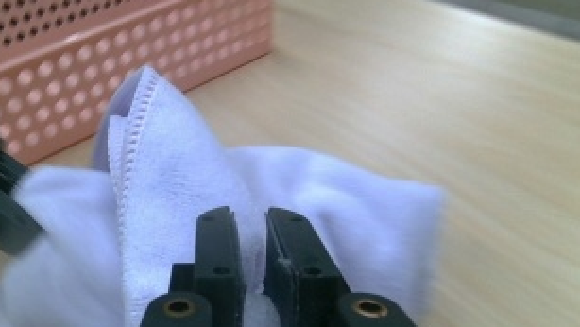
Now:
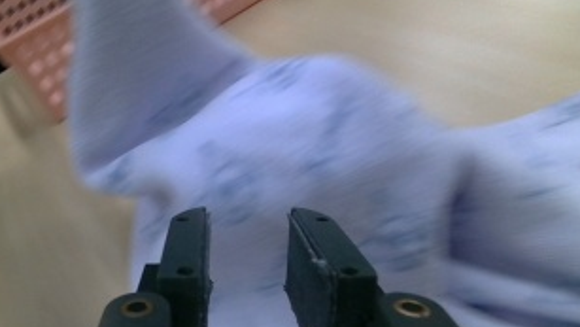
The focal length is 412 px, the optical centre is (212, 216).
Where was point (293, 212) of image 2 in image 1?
on the gripper
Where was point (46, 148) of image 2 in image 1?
hidden
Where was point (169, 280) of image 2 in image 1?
on the gripper
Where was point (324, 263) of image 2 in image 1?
on the gripper
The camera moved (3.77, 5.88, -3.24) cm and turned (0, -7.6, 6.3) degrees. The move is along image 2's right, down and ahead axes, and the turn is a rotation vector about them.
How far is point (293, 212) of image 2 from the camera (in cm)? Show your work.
Match in image 1: it moves with the camera, so can't triangulate
Estimated depth ≈ 10.7 cm
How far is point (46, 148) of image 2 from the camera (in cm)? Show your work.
Match in image 1: hidden, so can't triangulate
Estimated depth ≈ 36.1 cm
